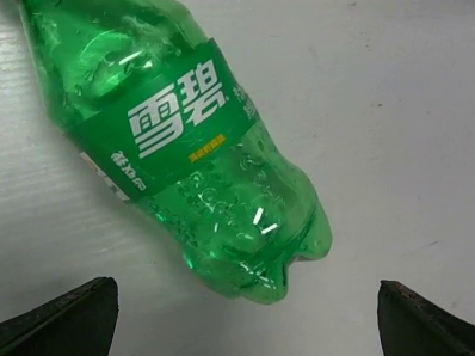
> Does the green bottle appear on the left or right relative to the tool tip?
left
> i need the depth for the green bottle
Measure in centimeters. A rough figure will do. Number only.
14
